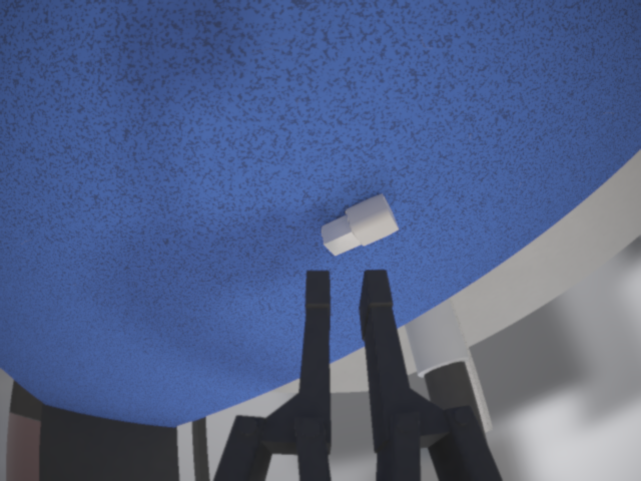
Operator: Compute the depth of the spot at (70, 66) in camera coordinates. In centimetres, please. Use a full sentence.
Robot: The spot at (70, 66) lies at roughly 7.3 cm from the camera.
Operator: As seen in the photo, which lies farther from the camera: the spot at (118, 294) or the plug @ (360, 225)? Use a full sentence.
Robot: Of the two, the spot at (118, 294) and the plug @ (360, 225), the farther is the spot at (118, 294).
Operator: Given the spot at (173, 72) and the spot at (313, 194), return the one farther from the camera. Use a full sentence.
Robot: Of the spot at (173, 72) and the spot at (313, 194), the one farther from the camera is the spot at (313, 194).
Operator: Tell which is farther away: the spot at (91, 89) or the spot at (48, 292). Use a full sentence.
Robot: Of the spot at (91, 89) and the spot at (48, 292), the one farther from the camera is the spot at (48, 292).
